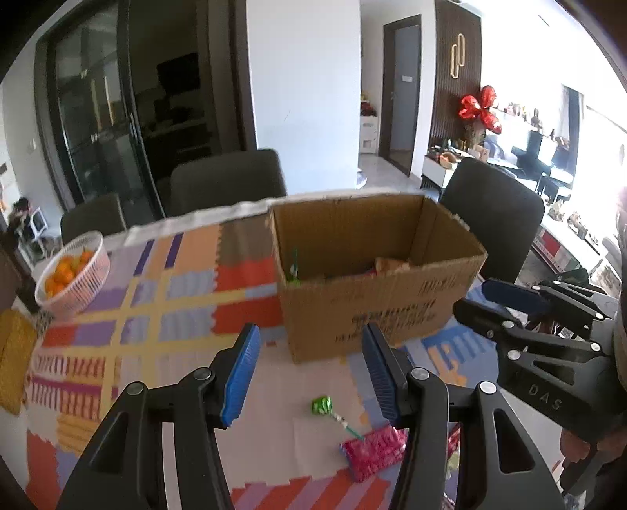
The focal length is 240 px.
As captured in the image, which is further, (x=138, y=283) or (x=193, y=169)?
(x=193, y=169)

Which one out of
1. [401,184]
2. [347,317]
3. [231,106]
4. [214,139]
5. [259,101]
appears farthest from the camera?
[401,184]

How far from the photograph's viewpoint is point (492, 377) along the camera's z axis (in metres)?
0.250

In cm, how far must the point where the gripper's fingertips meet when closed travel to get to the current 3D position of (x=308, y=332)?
11.6

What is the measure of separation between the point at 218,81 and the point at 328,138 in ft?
2.498

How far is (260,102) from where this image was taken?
103.0 cm

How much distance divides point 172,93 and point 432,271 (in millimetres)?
3769

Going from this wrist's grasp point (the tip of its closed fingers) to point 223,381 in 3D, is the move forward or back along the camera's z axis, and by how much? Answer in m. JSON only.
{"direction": "back", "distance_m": 0.056}

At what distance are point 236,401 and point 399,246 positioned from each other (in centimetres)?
35.7

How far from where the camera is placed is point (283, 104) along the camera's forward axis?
1.067 metres

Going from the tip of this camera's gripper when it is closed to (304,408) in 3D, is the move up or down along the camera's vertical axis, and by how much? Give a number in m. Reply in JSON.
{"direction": "down", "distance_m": 0.135}

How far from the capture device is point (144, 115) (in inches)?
91.95

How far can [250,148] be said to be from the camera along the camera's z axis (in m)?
1.197

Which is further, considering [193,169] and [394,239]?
[193,169]

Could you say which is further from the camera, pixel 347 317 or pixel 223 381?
pixel 347 317

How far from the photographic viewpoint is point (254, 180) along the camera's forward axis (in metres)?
0.702

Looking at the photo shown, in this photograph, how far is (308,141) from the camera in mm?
1242

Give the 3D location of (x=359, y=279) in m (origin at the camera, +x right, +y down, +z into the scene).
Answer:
(0.041, 0.011, 0.199)

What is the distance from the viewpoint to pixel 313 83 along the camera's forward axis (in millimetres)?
1010

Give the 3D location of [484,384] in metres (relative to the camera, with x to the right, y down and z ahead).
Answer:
(0.062, 0.042, 0.062)

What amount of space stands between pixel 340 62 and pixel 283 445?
1.496 m

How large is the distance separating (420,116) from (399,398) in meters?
2.834

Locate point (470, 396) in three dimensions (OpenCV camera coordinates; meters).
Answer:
(0.057, 0.046, 0.063)

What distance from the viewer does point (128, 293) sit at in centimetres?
39.0

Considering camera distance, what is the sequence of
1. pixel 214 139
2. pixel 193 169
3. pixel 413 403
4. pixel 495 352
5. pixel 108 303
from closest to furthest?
pixel 413 403, pixel 495 352, pixel 108 303, pixel 193 169, pixel 214 139

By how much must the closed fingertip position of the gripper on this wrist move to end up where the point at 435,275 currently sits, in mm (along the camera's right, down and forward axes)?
(124, -26, 85)

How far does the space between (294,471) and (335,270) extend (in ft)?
0.975
